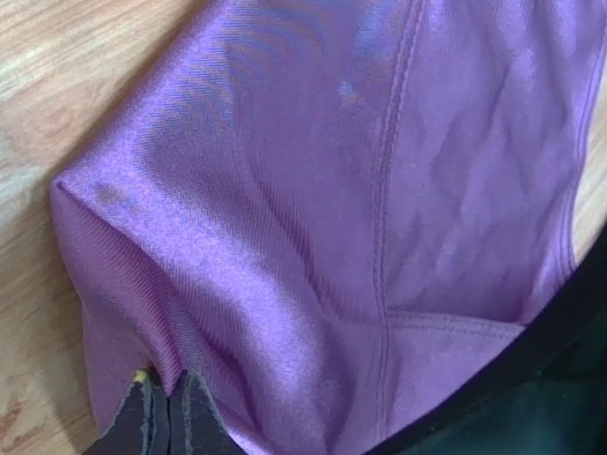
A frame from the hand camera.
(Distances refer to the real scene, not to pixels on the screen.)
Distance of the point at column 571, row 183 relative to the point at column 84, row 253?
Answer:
25.2 cm
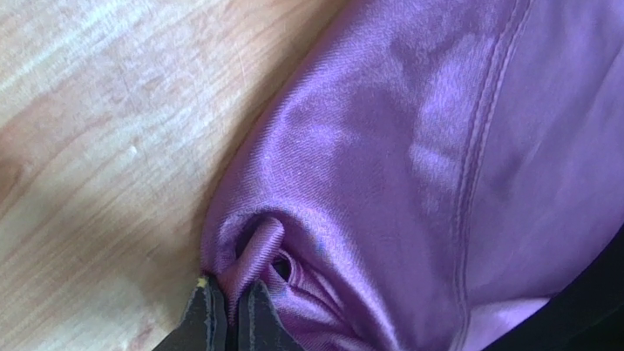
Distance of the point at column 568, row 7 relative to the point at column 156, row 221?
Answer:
15.2 cm
